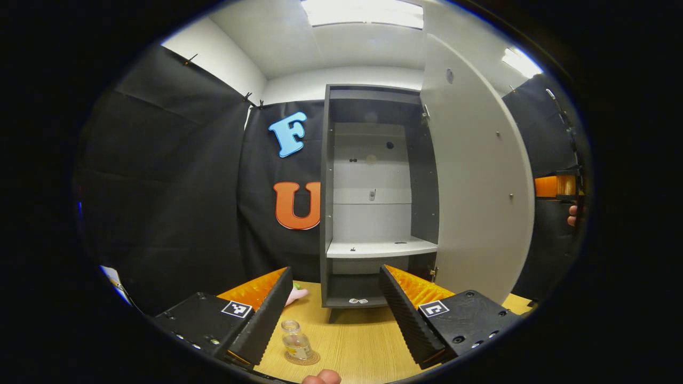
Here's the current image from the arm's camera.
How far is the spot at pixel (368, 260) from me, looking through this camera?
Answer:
66.1 centimeters
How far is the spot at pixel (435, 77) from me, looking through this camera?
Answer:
35.1 centimeters
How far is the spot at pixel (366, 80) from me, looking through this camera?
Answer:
135.2 centimeters
